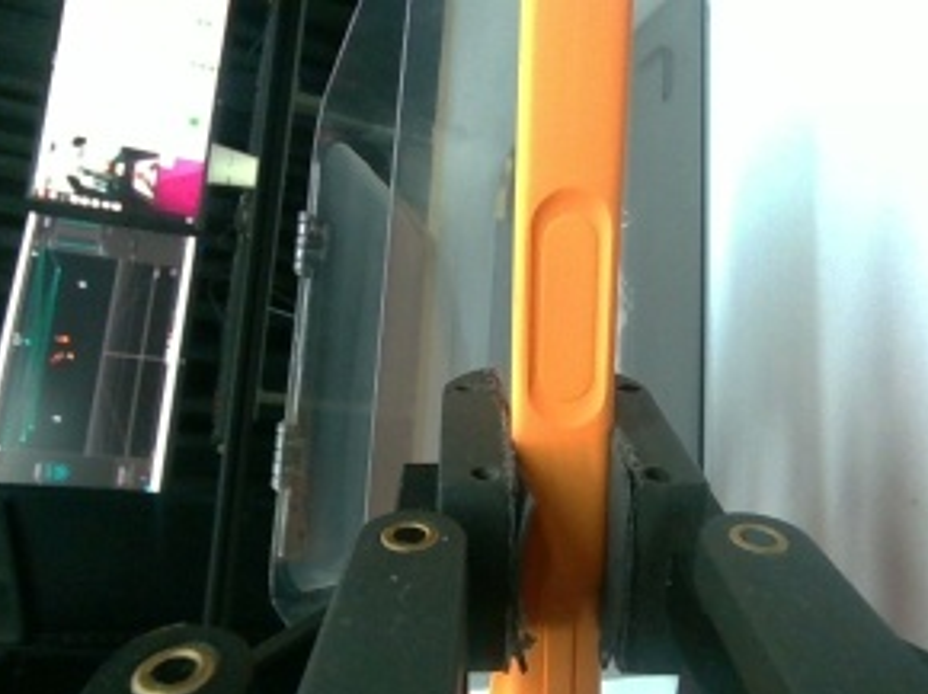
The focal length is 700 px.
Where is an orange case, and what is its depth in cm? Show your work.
Position in the image: (552, 315)
Edges: (514, 380), (613, 384)
Span in the image = √((613 - 514)² + (384 - 380)²) = 99 px
Physical span ≈ 1.2 cm
Distance = focal length × physical span / span in the image = 700 × 1.2 / 99 = 8.5 cm
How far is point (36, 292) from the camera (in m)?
1.449
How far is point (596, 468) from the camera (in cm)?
8.8
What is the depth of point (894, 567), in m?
0.146
